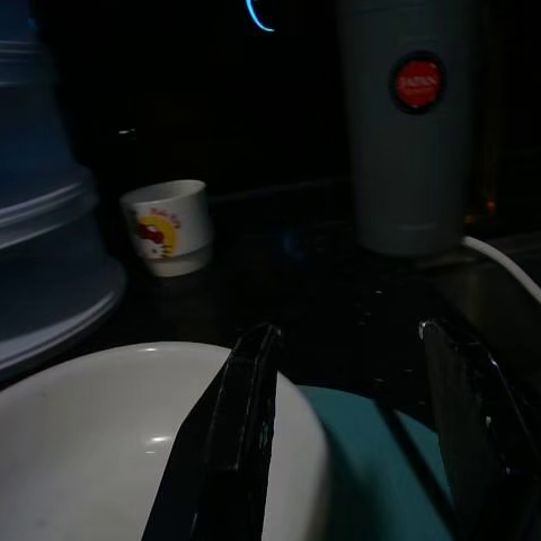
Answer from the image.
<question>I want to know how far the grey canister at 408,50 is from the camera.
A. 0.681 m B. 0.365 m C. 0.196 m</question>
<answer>B.</answer>
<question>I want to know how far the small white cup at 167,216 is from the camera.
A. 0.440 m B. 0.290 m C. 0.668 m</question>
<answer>A.</answer>
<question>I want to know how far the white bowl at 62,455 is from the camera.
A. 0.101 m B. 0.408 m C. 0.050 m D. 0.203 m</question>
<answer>D.</answer>
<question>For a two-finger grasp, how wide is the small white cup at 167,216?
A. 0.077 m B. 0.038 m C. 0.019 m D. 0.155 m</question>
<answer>A.</answer>
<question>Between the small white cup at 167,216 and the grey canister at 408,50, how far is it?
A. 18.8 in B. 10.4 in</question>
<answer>B.</answer>
